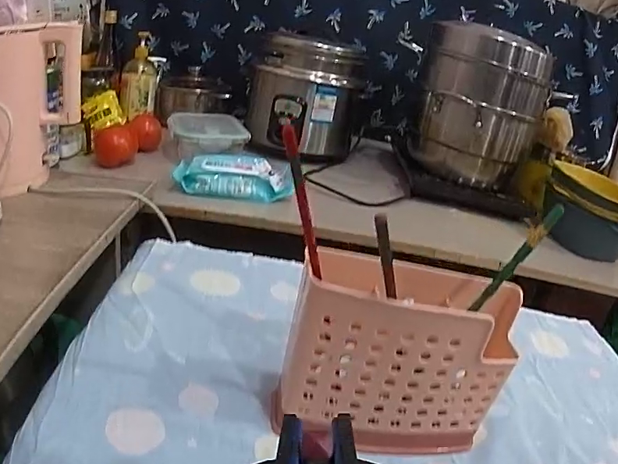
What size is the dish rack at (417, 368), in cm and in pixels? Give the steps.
Physical size ≈ 16.0 cm
Edges: (380, 452), (418, 265)
Size in the image = √((418 − 380)² + (452 − 265)²) = 191 px
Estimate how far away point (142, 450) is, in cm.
34.2
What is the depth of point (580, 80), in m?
1.049
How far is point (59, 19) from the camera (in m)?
0.856
